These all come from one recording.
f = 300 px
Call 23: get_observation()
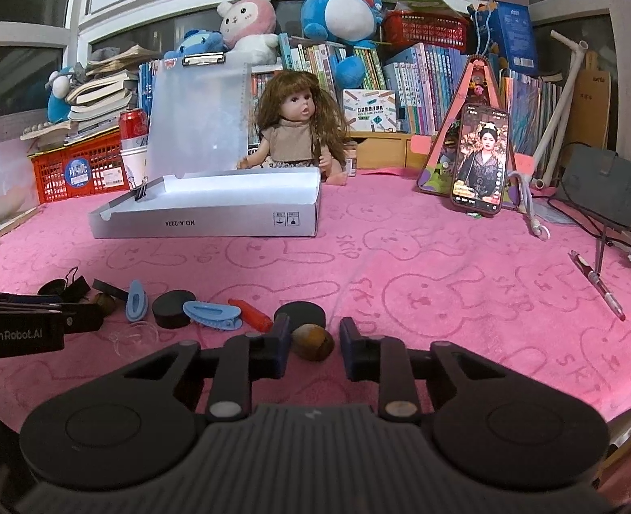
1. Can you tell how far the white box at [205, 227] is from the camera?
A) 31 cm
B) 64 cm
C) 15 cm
A) 31 cm
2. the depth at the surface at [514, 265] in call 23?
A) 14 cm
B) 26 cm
B) 26 cm
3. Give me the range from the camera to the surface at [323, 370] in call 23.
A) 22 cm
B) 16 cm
B) 16 cm
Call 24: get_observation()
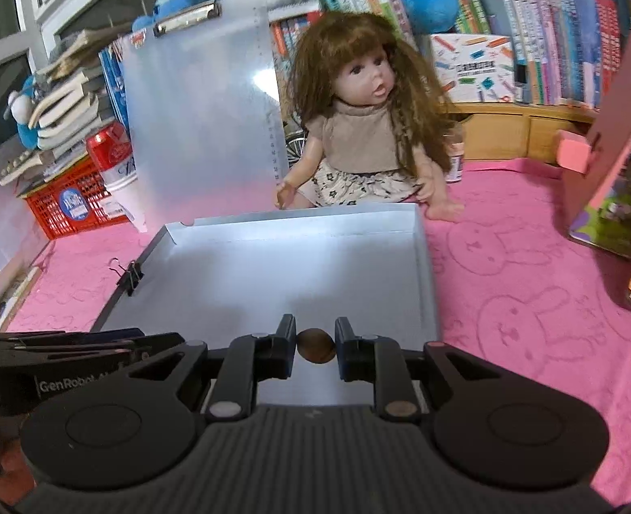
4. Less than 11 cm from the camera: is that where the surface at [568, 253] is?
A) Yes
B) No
B) No
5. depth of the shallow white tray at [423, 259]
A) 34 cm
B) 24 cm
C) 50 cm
B) 24 cm
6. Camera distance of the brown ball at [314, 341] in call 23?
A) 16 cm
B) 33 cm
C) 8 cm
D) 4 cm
A) 16 cm
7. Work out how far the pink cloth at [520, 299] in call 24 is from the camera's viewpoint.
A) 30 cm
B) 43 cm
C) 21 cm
C) 21 cm
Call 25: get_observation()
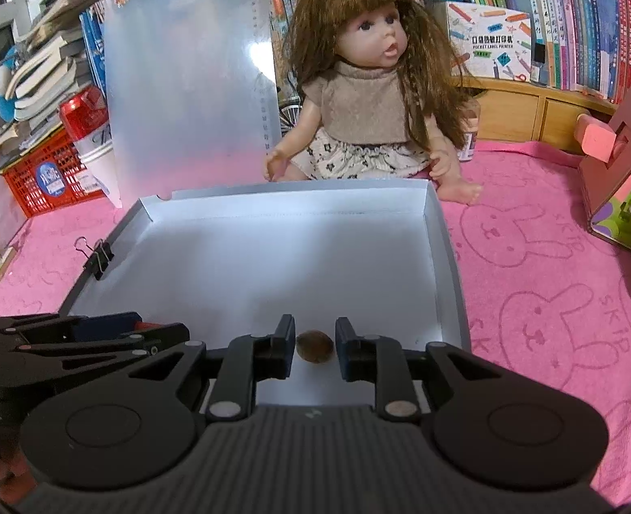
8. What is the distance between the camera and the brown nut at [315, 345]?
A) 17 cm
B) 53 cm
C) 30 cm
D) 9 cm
A) 17 cm
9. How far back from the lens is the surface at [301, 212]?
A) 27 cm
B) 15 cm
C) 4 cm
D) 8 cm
A) 27 cm
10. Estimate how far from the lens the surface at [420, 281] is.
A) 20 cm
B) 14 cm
A) 20 cm
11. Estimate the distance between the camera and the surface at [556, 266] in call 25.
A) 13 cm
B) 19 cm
B) 19 cm
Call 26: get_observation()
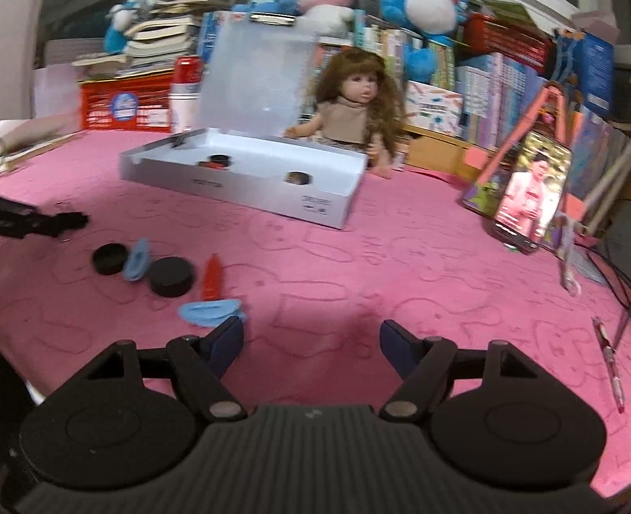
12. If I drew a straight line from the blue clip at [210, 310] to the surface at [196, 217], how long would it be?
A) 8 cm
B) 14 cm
B) 14 cm
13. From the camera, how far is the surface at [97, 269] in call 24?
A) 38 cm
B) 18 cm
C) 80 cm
A) 38 cm
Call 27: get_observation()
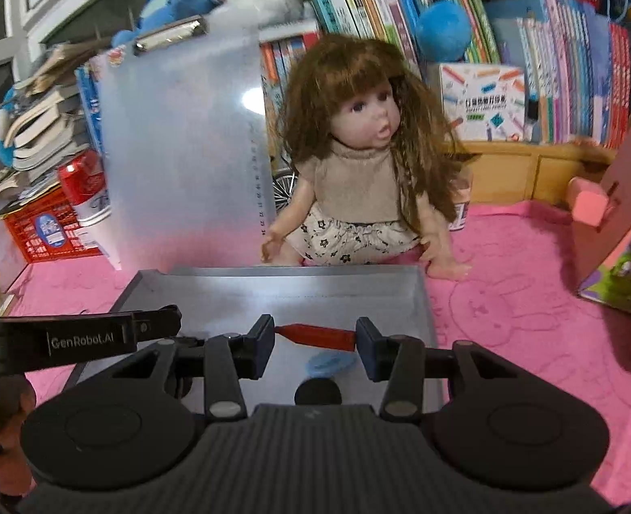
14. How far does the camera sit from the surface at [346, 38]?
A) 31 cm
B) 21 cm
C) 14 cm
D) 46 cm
B) 21 cm
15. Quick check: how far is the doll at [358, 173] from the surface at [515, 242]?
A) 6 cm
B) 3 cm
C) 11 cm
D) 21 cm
D) 21 cm
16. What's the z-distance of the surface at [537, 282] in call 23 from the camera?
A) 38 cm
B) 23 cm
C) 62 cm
B) 23 cm
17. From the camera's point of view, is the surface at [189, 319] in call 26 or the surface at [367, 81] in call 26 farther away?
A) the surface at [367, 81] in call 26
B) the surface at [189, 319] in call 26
A) the surface at [367, 81] in call 26
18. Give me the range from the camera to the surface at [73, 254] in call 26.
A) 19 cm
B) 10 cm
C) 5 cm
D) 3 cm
A) 19 cm
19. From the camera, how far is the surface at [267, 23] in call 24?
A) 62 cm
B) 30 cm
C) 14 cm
B) 30 cm
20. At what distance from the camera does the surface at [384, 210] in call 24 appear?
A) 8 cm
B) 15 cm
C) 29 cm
C) 29 cm
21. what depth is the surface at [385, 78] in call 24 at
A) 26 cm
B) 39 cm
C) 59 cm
A) 26 cm
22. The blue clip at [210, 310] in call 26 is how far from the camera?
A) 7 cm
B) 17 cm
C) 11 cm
B) 17 cm
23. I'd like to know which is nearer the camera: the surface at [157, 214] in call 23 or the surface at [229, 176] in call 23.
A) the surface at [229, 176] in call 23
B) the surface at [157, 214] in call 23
B) the surface at [157, 214] in call 23
